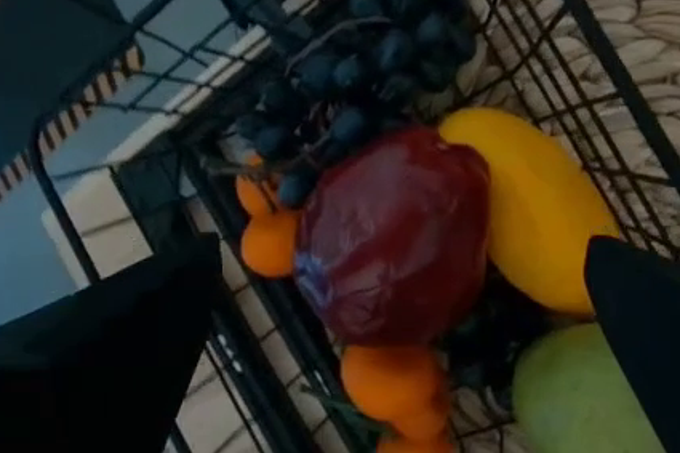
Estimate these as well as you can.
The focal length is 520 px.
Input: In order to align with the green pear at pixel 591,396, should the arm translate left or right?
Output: Right
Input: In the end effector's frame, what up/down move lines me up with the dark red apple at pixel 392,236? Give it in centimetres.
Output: Down: 2.7 centimetres
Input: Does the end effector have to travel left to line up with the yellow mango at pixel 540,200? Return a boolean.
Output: False
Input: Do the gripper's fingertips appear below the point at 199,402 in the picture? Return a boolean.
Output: False
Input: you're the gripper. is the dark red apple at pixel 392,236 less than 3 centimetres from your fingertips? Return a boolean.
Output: False
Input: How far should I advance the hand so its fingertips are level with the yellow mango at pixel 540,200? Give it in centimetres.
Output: 10.4 centimetres
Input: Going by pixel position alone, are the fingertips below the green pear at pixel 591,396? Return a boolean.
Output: False
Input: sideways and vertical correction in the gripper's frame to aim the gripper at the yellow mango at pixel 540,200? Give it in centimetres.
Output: Right: 6.2 centimetres / down: 3.0 centimetres
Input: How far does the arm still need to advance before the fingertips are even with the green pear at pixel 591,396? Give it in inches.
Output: 1.9 inches
